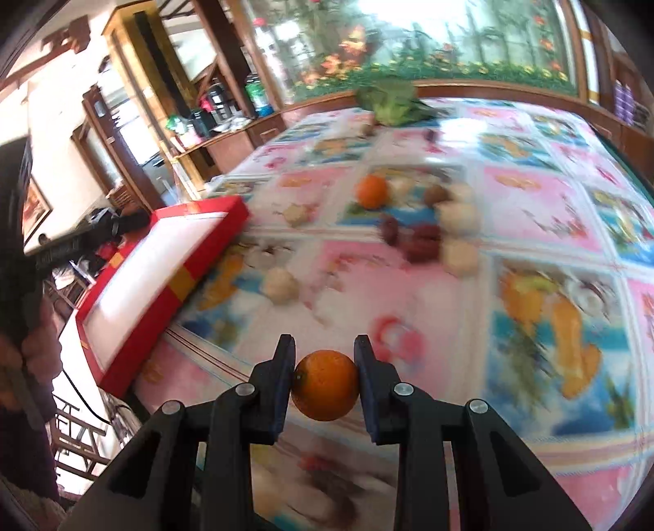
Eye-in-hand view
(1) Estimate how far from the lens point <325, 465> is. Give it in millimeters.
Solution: About 99 millimeters.
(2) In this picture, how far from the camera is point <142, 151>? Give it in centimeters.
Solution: About 340.7 centimeters.
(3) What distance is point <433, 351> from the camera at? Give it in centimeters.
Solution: About 12.5 centimeters.
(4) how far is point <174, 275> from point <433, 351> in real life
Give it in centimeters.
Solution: About 21.2 centimeters.
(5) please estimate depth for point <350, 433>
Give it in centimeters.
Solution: About 10.8 centimeters.
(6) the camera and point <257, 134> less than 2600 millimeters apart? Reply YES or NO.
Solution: YES.
